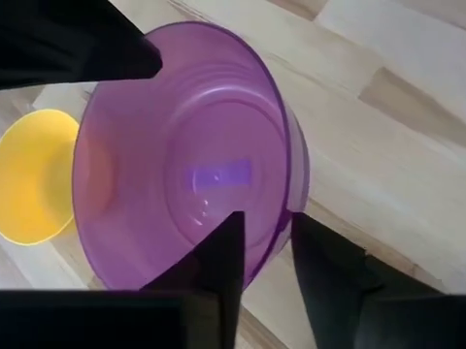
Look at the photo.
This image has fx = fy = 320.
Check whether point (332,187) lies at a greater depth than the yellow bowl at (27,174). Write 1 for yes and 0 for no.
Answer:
0
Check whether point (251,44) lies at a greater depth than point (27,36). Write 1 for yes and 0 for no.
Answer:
1
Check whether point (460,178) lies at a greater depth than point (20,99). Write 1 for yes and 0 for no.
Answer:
0
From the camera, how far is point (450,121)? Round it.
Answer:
22 cm
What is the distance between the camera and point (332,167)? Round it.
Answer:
24 cm
